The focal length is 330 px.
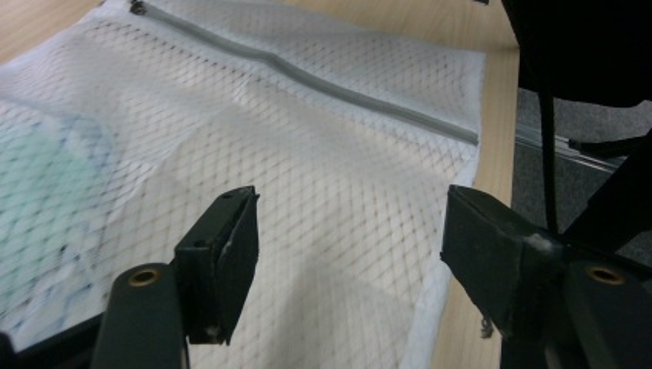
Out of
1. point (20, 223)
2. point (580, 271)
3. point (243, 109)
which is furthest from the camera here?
point (243, 109)

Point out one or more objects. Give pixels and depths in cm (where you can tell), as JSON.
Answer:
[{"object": "mesh", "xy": [346, 200]}, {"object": "grey zipper", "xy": [309, 79], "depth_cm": 22.4}]

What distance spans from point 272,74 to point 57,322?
173mm

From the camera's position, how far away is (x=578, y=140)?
3.833 ft

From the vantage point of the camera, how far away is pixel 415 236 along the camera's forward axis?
169 millimetres

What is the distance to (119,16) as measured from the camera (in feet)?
0.791

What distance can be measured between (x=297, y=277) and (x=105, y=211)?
9.3cm

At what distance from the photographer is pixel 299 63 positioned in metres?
0.231

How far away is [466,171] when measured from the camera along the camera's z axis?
0.195 metres

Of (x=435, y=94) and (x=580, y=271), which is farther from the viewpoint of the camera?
(x=435, y=94)

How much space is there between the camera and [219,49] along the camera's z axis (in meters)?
0.234

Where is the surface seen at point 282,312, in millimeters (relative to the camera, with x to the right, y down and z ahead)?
(-19, 55, 142)

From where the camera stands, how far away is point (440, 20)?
29.8cm

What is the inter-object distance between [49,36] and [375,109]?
0.229 meters

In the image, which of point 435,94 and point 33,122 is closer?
point 33,122

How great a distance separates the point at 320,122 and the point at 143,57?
13.2cm

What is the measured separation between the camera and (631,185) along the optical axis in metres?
0.307

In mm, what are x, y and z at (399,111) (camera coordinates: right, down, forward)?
(47, -47, 215)
